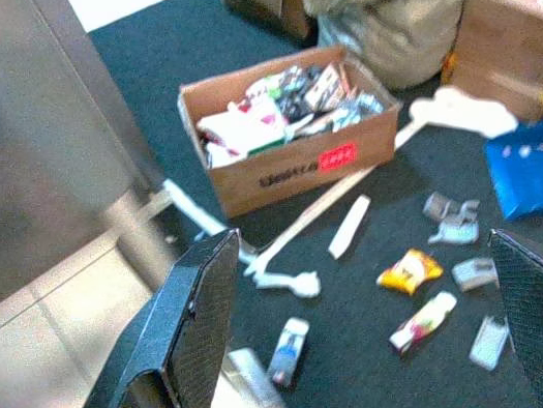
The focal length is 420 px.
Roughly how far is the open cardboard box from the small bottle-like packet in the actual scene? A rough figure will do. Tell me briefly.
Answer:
It's about 45 cm.
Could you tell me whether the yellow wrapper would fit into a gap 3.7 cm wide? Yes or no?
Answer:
no
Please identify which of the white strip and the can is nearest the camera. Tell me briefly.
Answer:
Going with the can.
